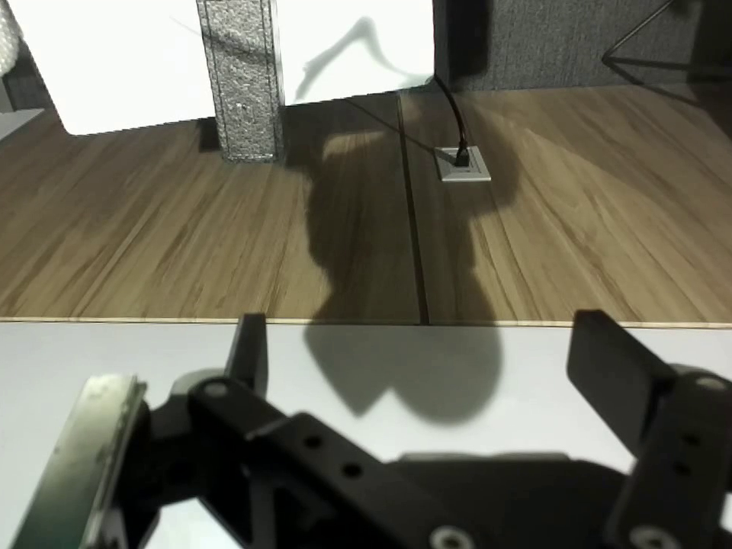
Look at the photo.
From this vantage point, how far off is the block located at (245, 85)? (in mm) around 390 millimetres
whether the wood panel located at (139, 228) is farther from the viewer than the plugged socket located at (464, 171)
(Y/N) N
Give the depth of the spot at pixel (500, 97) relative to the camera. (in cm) around 133.3 centimetres
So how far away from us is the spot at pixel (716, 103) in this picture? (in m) around 1.242 metres
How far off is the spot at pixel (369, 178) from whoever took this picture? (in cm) around 99.2 centimetres
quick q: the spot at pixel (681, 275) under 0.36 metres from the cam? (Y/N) N
